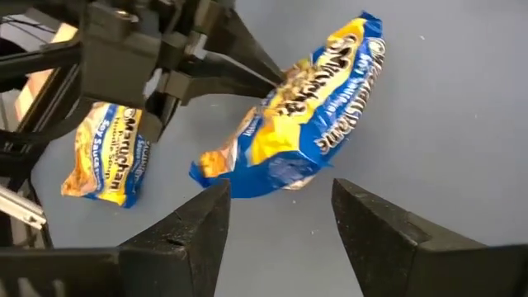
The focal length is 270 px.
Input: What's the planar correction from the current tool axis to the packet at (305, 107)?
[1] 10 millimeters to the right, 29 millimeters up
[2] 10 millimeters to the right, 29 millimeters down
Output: 1
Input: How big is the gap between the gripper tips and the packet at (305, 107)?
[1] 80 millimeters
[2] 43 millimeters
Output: 2
